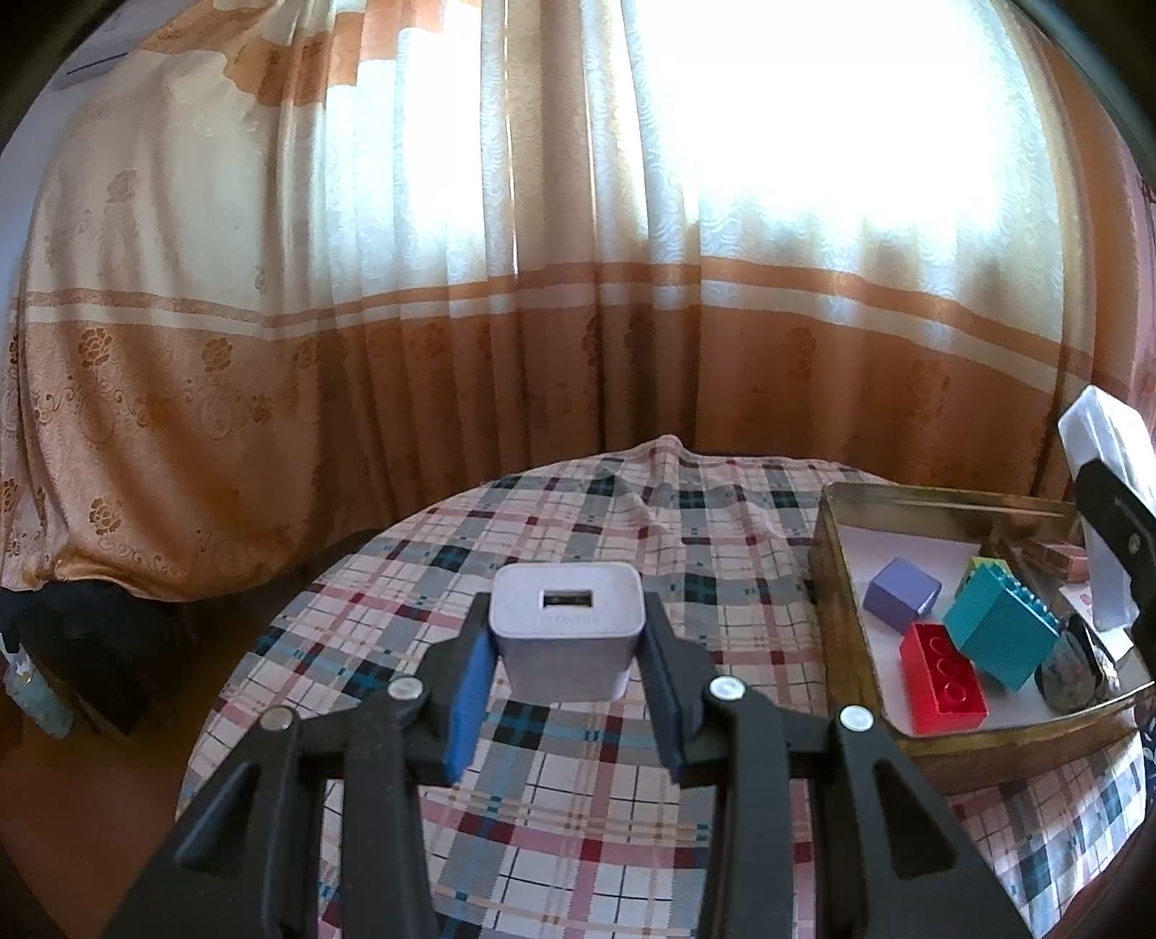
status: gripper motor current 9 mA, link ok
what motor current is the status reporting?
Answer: 9 mA
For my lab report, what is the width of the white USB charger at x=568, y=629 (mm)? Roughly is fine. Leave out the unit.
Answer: 34
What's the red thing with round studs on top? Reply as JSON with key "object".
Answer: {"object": "toy building brick"}
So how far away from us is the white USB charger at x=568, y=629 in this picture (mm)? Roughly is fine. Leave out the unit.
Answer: 101
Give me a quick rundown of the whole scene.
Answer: A gripper with dark jaws is holding a small white block with a slot over a table covered in a plaid cloth. To the right is an open box with colourful blocks and other small items in it. Patterned orange and cream curtains hang across a bright window behind the table.
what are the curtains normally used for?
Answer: Covering a window, blocking light
